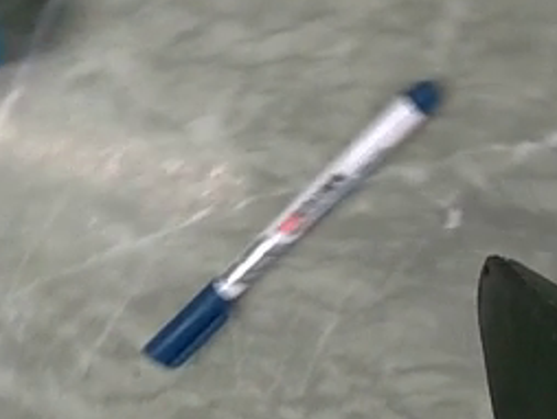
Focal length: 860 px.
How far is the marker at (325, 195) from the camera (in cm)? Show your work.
Physical size ≈ 13.8 cm
Edge pixels: (158, 360), (437, 87)
Apparent size = √((437 - 158)² + (360 - 87)²) = 390 px
Depth = focal length · physical size / apparent size = 860 · 13.8 / 390 = 30.4 cm
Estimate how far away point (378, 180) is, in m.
0.286
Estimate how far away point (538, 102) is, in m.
0.267
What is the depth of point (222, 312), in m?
0.304
